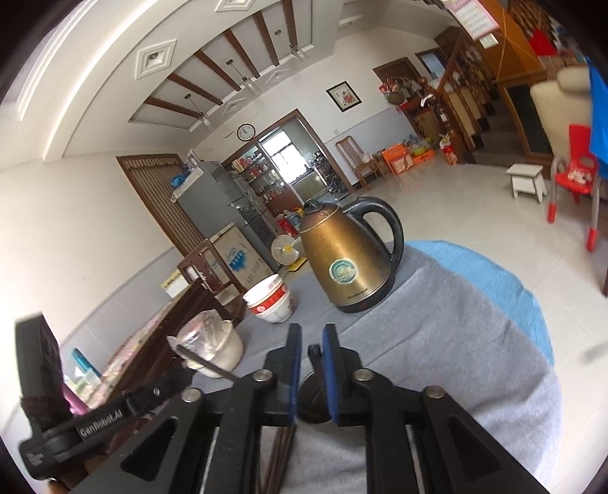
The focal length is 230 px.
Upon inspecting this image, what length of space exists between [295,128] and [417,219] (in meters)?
3.370

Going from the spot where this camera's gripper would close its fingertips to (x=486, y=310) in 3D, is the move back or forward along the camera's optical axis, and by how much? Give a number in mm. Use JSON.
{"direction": "forward", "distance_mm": 122}

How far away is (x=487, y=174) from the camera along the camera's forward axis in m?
1.706

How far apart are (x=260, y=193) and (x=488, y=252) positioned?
4.134 metres

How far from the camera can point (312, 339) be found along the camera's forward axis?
0.480 metres

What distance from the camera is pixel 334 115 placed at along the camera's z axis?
376.6 centimetres

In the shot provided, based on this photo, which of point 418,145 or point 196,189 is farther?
point 418,145

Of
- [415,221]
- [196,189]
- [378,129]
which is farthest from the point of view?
[378,129]

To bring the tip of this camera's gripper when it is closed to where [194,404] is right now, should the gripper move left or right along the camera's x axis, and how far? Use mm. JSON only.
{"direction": "left", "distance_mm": 37}

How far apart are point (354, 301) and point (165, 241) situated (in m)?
2.476

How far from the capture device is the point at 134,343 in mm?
745

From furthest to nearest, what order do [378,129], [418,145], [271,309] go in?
[378,129] > [418,145] > [271,309]

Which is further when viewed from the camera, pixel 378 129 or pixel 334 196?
pixel 334 196

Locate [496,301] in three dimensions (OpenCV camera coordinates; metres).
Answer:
(0.269, 0.048, 0.251)

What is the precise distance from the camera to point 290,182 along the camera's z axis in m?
4.546

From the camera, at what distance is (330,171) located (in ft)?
14.763

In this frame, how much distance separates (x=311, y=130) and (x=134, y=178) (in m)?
3.213

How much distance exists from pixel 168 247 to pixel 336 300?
2.397 metres

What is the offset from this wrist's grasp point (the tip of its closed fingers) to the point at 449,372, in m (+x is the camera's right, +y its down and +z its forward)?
(0.181, 0.098, 0.109)

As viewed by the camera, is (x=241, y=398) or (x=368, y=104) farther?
(x=368, y=104)

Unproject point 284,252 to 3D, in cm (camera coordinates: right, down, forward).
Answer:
(-27.2, -18.2, 265.4)

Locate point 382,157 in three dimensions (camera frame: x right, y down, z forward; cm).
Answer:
(133.9, -198.0, 370.0)

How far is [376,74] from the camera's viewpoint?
10.892 feet

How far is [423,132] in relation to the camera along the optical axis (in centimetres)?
364.6

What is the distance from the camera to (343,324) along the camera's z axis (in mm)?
464

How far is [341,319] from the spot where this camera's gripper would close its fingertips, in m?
0.364

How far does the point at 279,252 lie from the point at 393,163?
2592 mm
